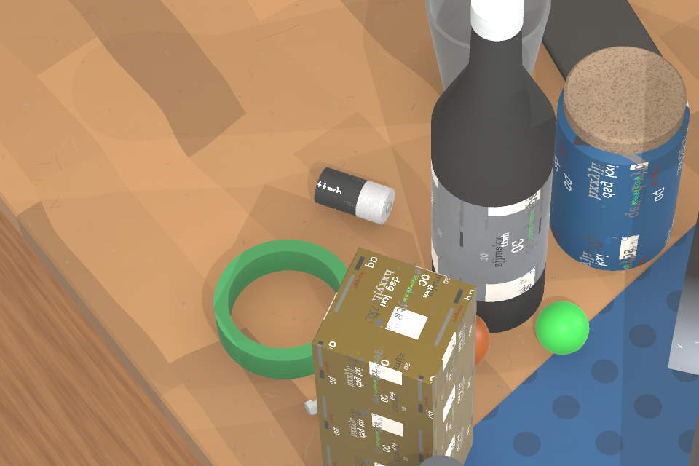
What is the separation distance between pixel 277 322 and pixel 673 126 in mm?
300

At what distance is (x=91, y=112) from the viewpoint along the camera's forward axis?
160.3cm

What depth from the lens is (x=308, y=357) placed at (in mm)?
1457

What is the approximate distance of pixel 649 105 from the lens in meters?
1.404

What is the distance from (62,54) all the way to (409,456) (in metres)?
0.470

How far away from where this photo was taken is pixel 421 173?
1.564m

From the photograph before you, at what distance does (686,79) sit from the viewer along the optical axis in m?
1.602

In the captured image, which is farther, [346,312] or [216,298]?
[216,298]

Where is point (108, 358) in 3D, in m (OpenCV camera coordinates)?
(-0.266, 0.139, 2.464)

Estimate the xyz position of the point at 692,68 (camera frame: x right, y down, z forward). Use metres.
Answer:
(0.247, -0.119, 1.607)

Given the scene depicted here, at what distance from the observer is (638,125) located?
4.579 feet

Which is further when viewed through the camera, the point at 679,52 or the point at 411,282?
the point at 679,52

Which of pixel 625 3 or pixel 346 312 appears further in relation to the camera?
pixel 625 3

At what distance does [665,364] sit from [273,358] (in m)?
0.258

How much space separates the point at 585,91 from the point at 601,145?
0.038 metres

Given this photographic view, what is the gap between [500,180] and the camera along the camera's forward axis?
1.341 meters

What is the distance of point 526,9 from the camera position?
5.132ft
